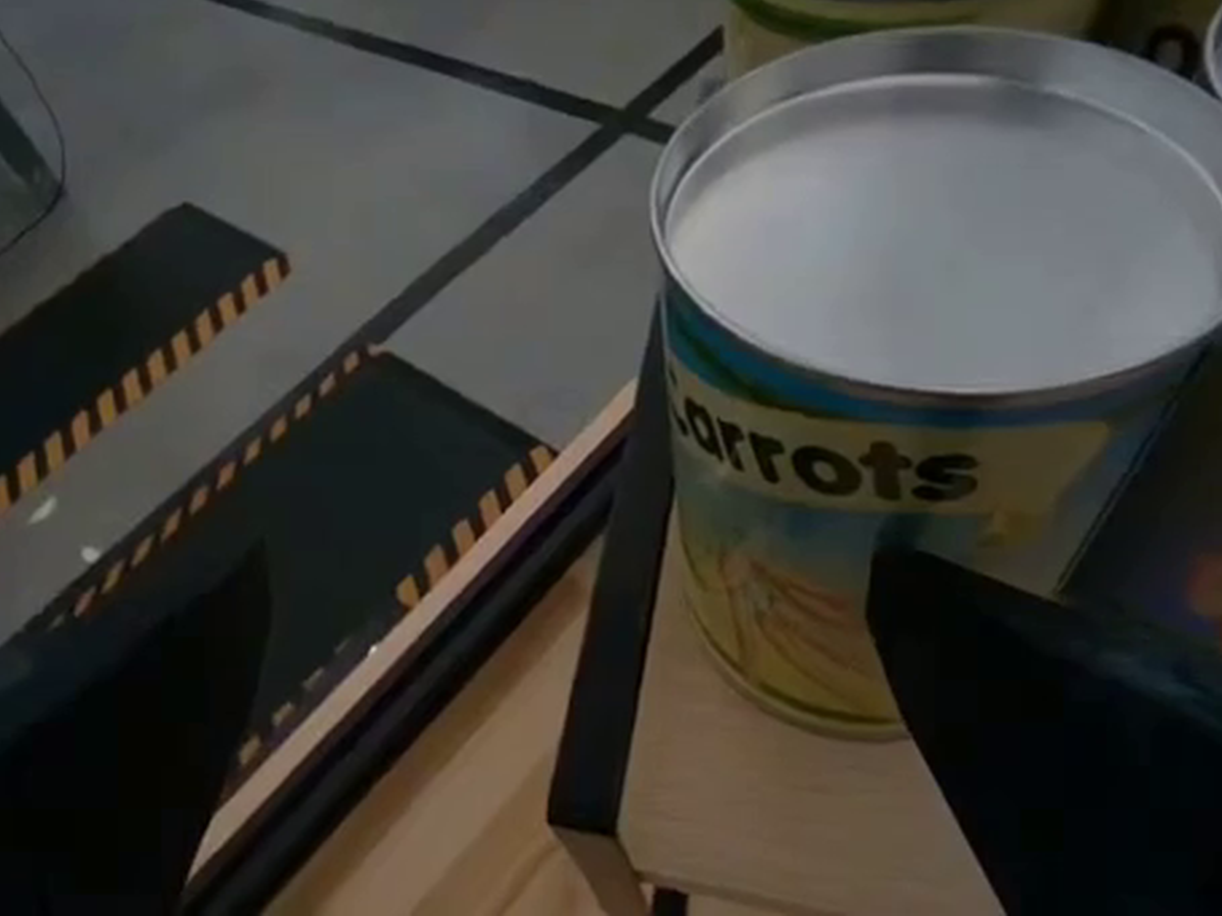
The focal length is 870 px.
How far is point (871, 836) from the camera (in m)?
0.150
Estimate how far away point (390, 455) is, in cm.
153.6
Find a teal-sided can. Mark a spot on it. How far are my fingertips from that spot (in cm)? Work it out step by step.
Where the fingertips would meet: pixel (591, 592), depth ≈ 11.0 cm
Teal-sided can: pixel (968, 205), depth ≈ 10.4 cm
Ahead = object depth - fingertip depth = 10.4 - 11.0 = -0.6 cm
Right of the fingertips ≈ 4.5 cm
Down from the fingertips ≈ -4.7 cm
Total distance = √(ahead² + right² + down²) = √((-0.6)² + 4.5² + (-4.7)²) = 6.5 cm
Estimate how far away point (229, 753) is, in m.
0.094
